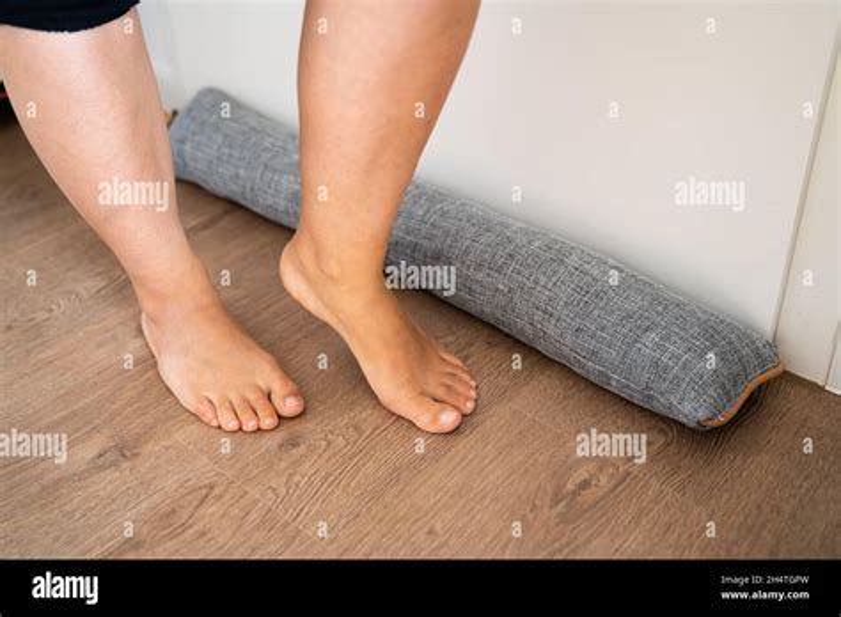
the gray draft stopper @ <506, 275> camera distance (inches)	73.1
